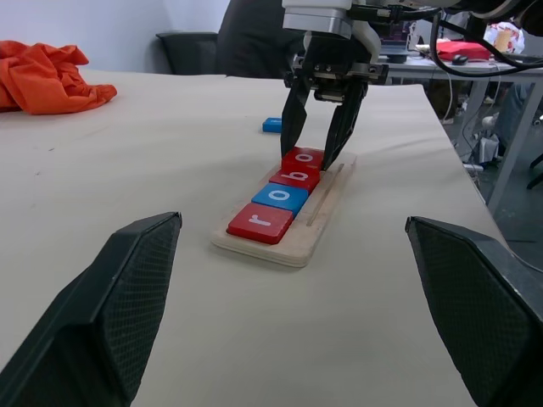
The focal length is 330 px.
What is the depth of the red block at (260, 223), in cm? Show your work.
Real span ~ 3.3 cm
Opposite edges: (235, 218), (287, 229)
Span in the image = sqrt((287 - 235)**2 + (229 - 218)**2) = 53 px
Distance from the camera = focal length * real span / span in the image = 330 * 3.3 / 53 = 20.5 cm
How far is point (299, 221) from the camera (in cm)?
21.1
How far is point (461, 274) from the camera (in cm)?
7.4
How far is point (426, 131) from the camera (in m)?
0.415
